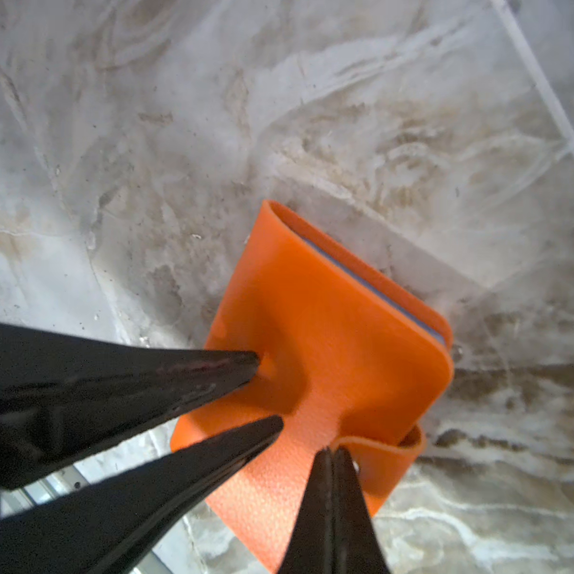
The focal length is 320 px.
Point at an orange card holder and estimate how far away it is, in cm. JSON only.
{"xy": [350, 343], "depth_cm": 9.1}
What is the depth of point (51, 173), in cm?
15.6
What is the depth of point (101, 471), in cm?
18.5
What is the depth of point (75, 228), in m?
0.156
